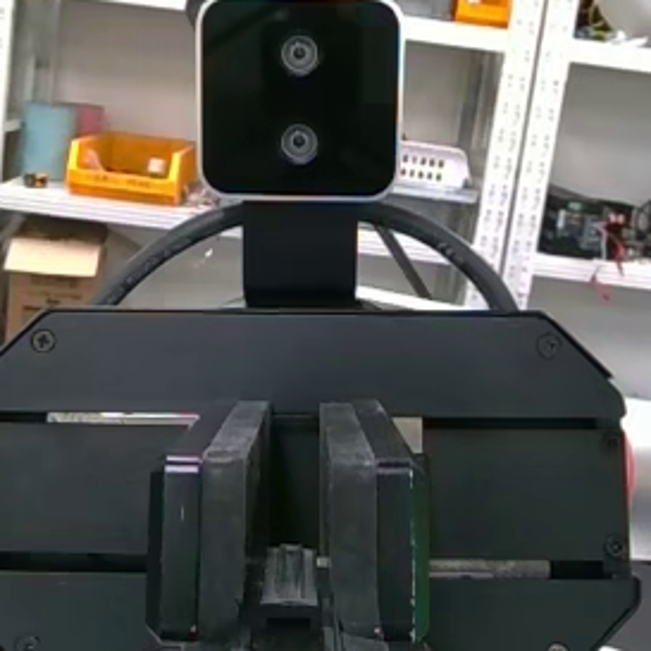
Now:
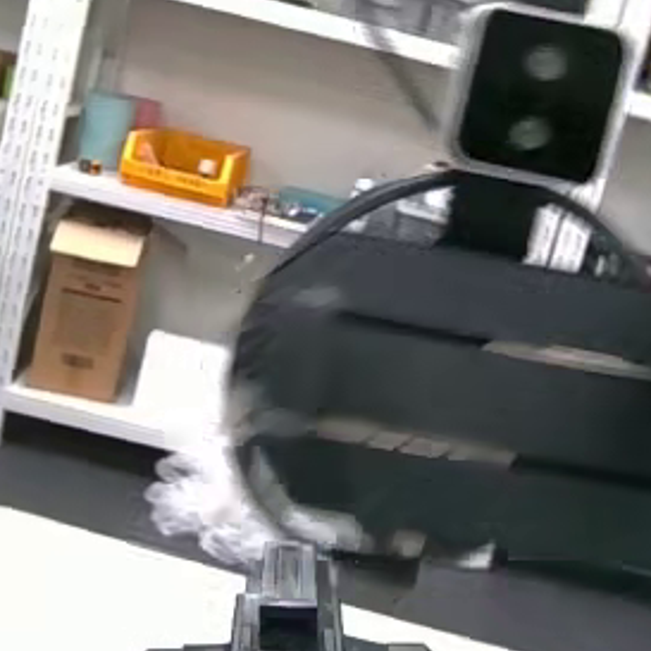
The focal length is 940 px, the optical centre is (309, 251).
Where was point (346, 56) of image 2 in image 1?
hidden
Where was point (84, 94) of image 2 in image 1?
[22, 106]
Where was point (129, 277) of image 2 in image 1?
[90, 287]
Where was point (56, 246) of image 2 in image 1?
[11, 265]
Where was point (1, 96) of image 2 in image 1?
out of view
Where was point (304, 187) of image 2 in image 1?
hidden
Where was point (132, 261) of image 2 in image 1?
[91, 270]
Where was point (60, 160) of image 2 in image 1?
[4, 177]
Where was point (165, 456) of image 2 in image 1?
hidden
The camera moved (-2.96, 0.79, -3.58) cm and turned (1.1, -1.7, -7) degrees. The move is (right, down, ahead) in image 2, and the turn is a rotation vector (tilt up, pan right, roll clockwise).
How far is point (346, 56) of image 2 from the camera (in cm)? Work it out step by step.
Same point in image 1: hidden, so can't triangulate
Estimated depth: about 284.2 cm
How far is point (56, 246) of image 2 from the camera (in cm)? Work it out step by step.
Same point in image 1: (11, 265)
Lens distortion: small
Without the rotation = (11, 265) rotated by (-1.1, 1.7, 7) degrees = (41, 248)
Shift in x = 41 - 56 = -15 px
Pixels from centre = 41 - 309 = -268 px
Depth = (focal length * move right - pixels from centre * move ahead) / shift = (940 * (-2.96) - (-268) * (-3.58)) / (-15) = (-2782.4 - 959.44) / (-15) = -3741.84 / (-15) = 249.5 cm
